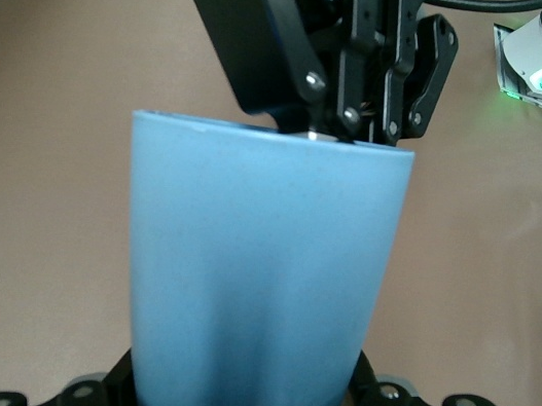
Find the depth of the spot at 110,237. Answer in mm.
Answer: Depth: 485 mm.
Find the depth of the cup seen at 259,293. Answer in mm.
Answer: Depth: 89 mm.
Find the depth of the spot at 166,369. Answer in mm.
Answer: Depth: 100 mm.
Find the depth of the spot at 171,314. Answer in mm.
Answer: Depth: 93 mm.
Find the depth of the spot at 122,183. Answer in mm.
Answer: Depth: 512 mm.
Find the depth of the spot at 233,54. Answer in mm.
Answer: Depth: 111 mm.
